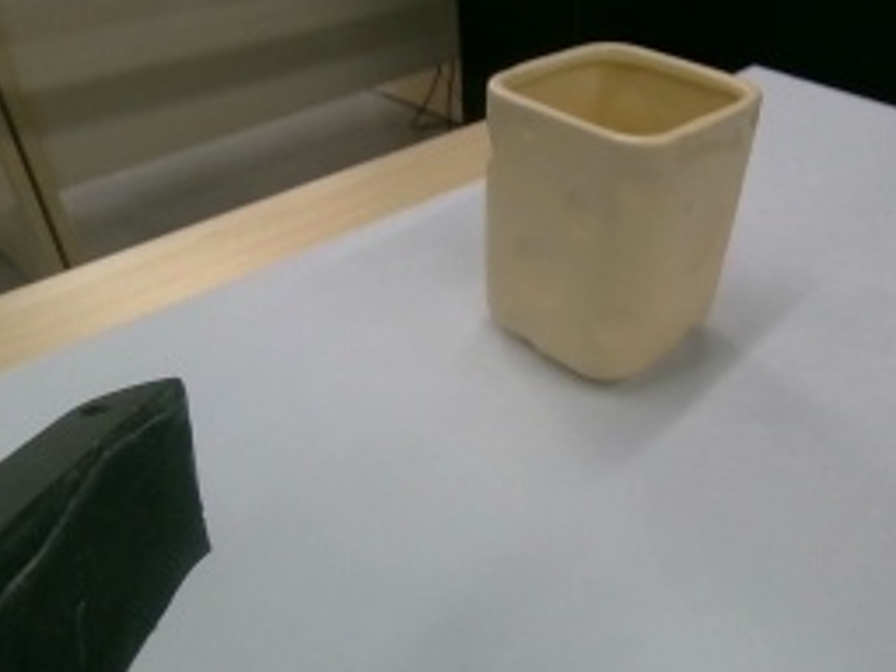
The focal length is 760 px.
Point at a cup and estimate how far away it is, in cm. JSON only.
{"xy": [621, 260], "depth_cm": 26.9}
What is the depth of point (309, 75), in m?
1.598
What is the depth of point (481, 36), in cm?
142.8
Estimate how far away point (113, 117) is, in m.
1.349
